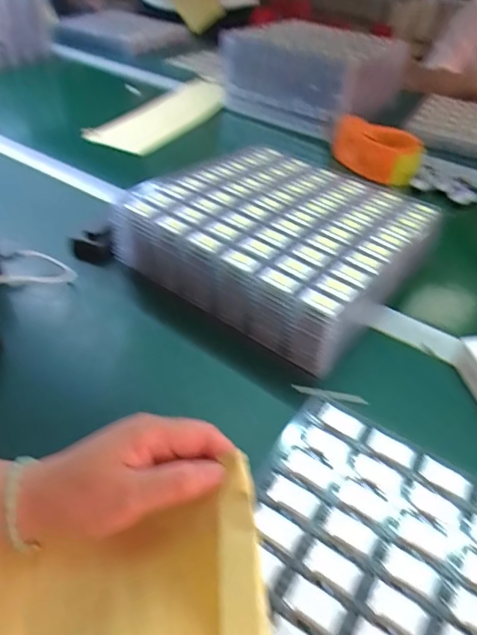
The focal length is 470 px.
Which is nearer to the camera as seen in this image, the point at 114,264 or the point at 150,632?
the point at 150,632

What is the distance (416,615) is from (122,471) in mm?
196

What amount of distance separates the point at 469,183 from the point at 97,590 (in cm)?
73.7

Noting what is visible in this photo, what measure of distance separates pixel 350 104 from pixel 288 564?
2.619 ft

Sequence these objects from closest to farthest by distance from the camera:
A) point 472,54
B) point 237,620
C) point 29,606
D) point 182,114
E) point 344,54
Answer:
point 237,620
point 29,606
point 344,54
point 182,114
point 472,54

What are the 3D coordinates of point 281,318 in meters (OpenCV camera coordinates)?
(0.038, 0.001, 0.419)

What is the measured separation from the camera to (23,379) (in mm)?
414

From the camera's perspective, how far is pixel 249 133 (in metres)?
0.946

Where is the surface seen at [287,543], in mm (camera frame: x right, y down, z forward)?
(32, 148, 307)

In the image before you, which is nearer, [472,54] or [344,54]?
[344,54]

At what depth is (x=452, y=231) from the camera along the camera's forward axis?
0.667 meters

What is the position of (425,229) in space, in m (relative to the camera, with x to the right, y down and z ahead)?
(0.199, -0.094, 0.501)

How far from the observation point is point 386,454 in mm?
363

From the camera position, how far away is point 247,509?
274 mm

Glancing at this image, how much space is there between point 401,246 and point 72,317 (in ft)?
1.101

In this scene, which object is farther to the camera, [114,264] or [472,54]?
[472,54]

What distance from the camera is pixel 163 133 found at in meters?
0.992

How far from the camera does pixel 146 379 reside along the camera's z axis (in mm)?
452

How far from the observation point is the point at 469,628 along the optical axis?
0.913 ft

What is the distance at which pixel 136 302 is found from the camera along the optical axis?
1.643 feet

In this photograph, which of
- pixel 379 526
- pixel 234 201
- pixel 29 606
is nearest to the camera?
pixel 29 606

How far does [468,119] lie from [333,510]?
2.896ft

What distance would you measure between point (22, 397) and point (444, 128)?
856 mm
